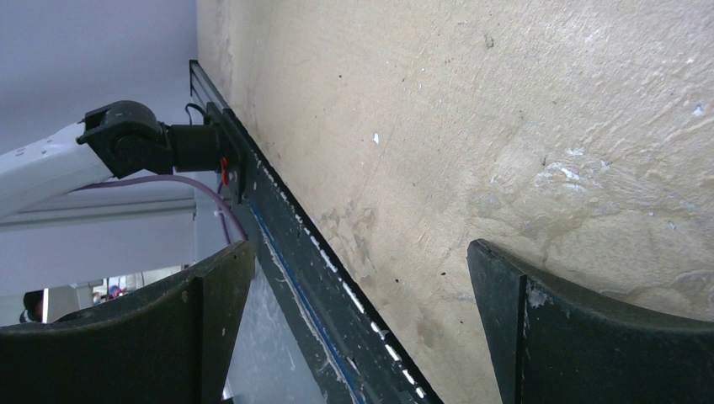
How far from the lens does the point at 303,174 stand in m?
0.298

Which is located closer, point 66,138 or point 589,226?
point 589,226

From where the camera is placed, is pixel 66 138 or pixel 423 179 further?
pixel 66 138

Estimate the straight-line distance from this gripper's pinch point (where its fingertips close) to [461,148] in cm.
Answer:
5.9

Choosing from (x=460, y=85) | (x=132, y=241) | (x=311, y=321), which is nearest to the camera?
(x=460, y=85)

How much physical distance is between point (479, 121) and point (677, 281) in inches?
3.18

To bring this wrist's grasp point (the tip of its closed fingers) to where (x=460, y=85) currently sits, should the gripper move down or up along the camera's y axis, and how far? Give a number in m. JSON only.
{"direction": "up", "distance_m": 0.066}

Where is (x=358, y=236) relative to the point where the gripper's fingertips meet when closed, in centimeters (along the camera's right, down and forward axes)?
(-0.2, 0.3, 8.4)

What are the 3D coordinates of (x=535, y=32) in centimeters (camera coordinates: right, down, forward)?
(5.7, -5.8, 11.9)

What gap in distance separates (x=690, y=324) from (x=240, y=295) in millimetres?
127

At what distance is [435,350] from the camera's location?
181 millimetres

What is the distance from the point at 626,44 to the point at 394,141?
10.8cm

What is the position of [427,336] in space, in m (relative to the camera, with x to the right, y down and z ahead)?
(0.032, 0.066, 0.185)

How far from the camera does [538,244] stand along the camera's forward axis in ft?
0.417

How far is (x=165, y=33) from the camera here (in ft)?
2.078

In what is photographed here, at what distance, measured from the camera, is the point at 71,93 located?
61.4 centimetres

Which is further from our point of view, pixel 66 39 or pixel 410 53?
pixel 66 39

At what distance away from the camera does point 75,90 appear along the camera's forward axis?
24.20 inches

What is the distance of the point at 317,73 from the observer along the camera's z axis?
25.8 cm

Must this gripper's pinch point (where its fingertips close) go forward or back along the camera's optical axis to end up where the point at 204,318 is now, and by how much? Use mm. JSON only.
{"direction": "back", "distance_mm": 45}

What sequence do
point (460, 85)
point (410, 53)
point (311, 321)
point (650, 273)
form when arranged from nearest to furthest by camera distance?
point (650, 273)
point (460, 85)
point (410, 53)
point (311, 321)

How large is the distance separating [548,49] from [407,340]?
0.505 ft

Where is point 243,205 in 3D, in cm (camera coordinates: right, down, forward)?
(-14.8, -0.1, 45.0)

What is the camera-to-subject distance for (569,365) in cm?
7.7

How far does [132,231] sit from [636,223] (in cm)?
93.7

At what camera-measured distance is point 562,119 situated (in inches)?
4.52

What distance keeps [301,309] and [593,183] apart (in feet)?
0.837
